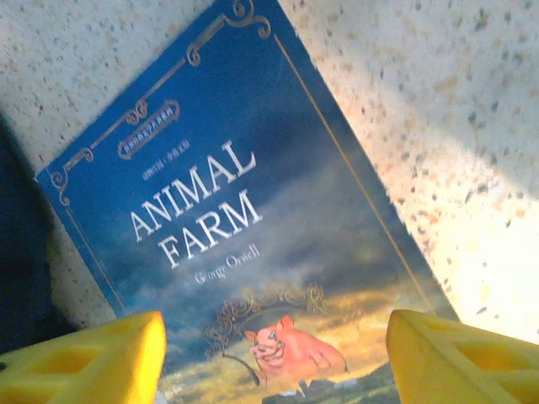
Does the hand's line of travel pass the thick book at a distance of 0.012 m or less? No.
How far does the TCP still need to travel forward to reach the level of the thick book in m? Roughly is fine. 0.05 m.
